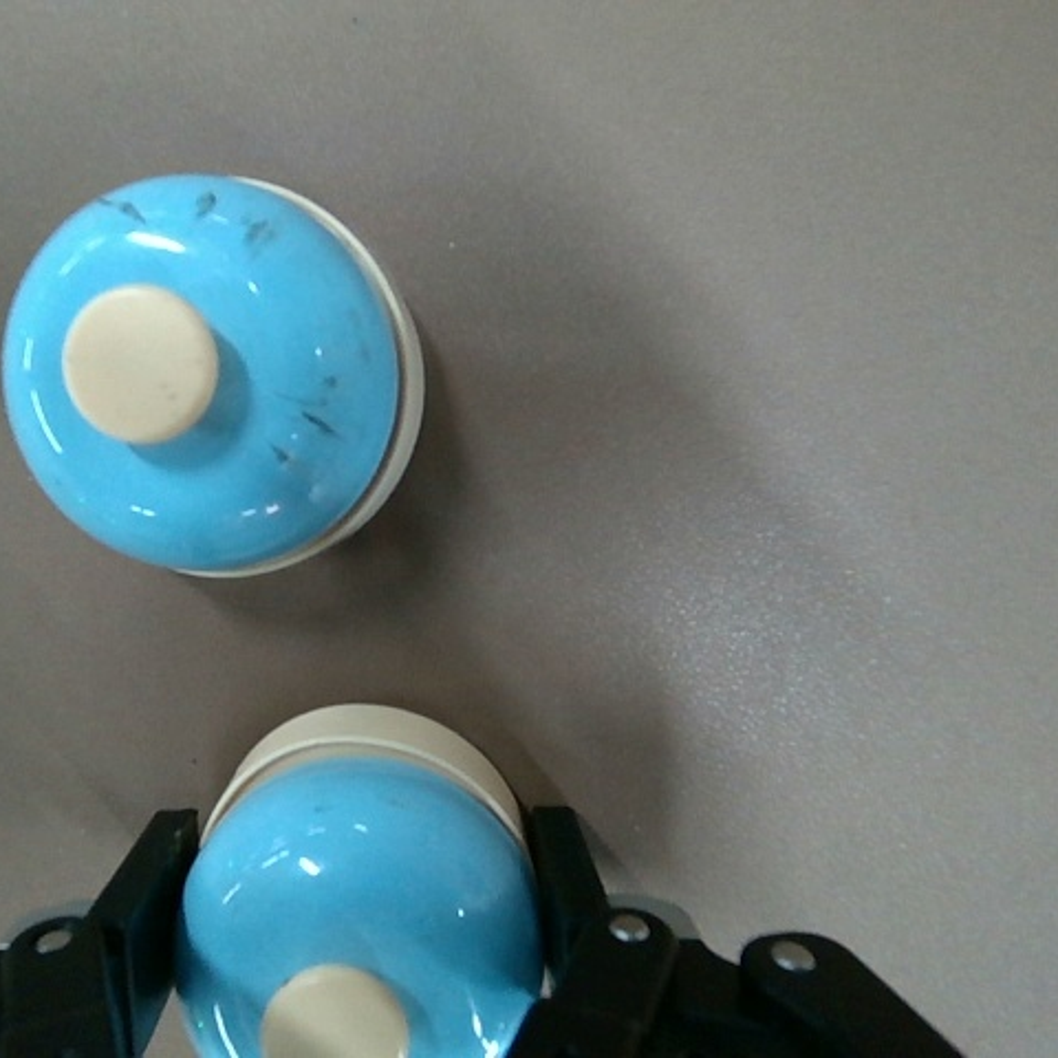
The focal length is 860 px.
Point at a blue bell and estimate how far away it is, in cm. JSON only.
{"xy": [362, 882], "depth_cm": 12.0}
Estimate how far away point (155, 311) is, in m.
0.102
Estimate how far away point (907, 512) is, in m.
0.137
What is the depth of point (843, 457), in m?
0.137
